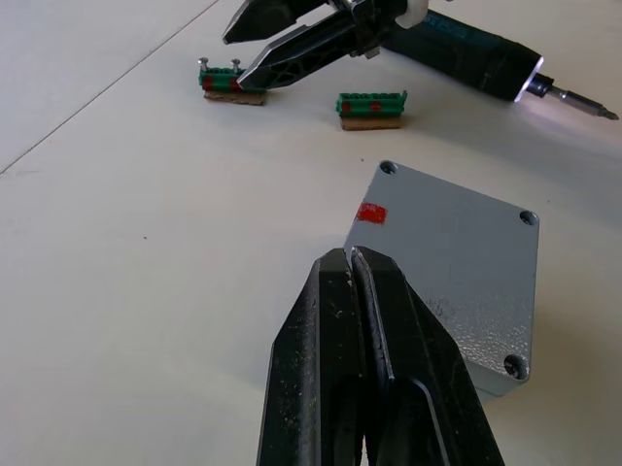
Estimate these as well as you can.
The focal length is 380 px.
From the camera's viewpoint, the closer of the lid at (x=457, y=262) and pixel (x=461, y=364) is pixel (x=461, y=364).
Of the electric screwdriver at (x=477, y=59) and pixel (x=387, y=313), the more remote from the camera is the electric screwdriver at (x=477, y=59).
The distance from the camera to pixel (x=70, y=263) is 18.9 cm.
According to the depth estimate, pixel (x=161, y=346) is 17.0 cm from the camera.
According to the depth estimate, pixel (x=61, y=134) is 23.9 cm from the camera.
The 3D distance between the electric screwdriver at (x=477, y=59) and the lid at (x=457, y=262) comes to 21.0 cm.
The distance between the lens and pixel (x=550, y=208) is 24.2 cm.
